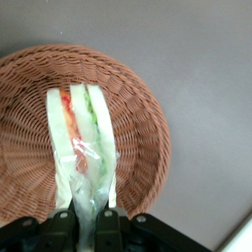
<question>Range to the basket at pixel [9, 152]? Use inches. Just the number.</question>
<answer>12.4</answer>
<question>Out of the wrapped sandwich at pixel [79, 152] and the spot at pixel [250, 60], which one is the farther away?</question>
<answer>spot at pixel [250, 60]</answer>
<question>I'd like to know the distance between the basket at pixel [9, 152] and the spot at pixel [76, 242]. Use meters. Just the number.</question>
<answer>0.254</answer>
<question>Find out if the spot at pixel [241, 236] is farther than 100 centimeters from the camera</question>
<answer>No</answer>
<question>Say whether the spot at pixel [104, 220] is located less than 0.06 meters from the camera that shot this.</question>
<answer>No</answer>
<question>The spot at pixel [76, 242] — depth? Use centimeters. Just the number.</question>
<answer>11.5</answer>
